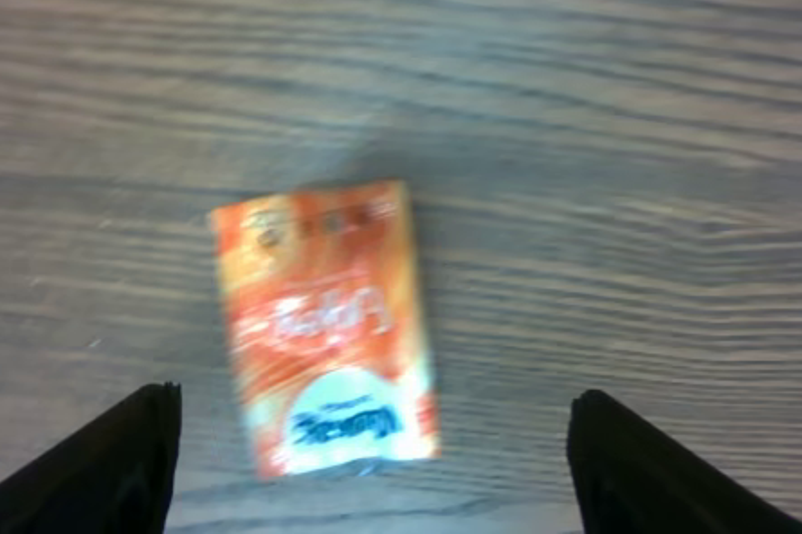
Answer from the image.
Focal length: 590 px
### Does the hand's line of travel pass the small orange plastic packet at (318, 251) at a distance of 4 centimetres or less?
Yes.

